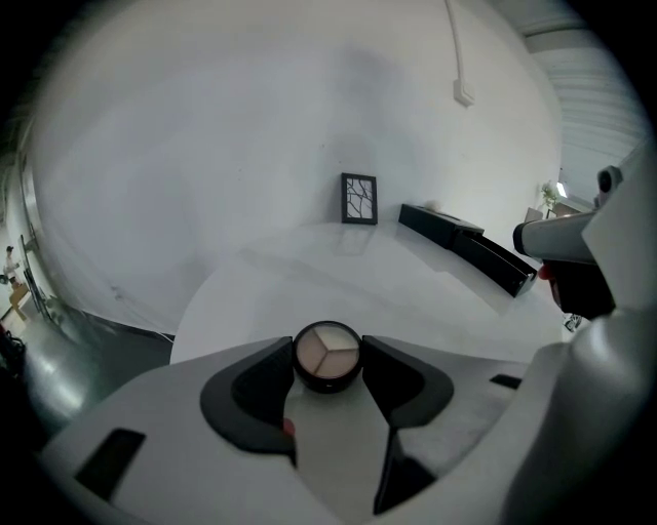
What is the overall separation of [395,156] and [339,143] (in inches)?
7.44

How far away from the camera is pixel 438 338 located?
12.7 cm

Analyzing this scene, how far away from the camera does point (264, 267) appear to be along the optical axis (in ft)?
0.723

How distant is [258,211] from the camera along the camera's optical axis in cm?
44.0

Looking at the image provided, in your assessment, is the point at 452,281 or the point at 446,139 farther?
the point at 446,139

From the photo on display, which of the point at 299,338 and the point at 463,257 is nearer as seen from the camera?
the point at 299,338

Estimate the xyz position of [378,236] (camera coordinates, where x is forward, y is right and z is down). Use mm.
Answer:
(371, 125, -67)

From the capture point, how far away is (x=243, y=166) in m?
0.370

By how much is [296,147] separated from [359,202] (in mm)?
244

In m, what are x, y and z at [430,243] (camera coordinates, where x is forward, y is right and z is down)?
(0.362, 0.269, -0.052)

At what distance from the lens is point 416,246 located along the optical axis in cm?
33.2

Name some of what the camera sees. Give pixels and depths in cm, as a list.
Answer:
- small round eyeshadow compact [326,355]: 9.0 cm

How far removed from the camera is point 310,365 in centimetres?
8.5

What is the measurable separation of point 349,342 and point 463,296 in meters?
0.203

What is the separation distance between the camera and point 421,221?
416 millimetres

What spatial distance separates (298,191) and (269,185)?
3.40 inches

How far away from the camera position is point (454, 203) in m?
0.521

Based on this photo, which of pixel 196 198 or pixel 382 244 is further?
pixel 196 198
